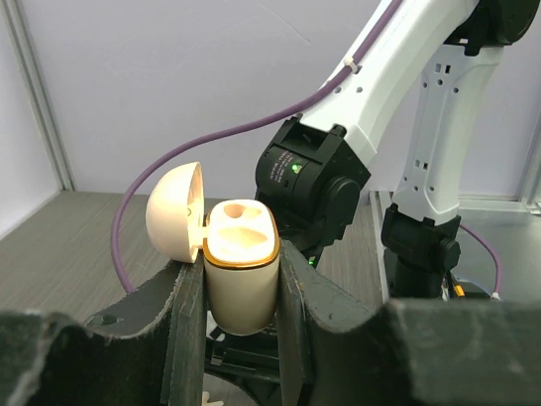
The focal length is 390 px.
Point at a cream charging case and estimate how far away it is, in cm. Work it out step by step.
Location: (240, 241)
Edges: (166, 173), (274, 305)
Apparent size = √((274 - 166)² + (305 - 173)²) = 171 px
True size ≈ 5.1 cm
Depth = focal length · true size / apparent size = 390 · 5.1 / 171 = 11.6 cm
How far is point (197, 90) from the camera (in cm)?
78.4
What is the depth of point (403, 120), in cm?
74.4
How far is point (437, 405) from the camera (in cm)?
3.0
